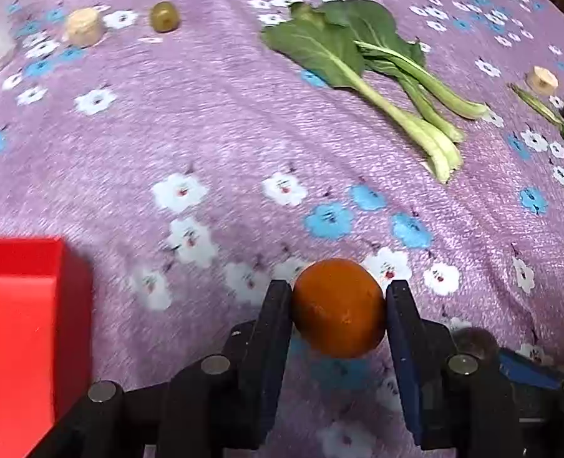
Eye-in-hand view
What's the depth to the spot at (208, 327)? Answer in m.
roughly 0.151 m
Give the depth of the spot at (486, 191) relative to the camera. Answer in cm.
roughly 20.3 cm
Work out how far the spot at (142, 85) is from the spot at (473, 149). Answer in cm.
roughly 21.8 cm
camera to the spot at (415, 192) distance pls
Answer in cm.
roughly 19.2 cm
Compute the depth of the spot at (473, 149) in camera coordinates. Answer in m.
roughly 0.223 m
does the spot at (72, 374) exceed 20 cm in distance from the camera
no
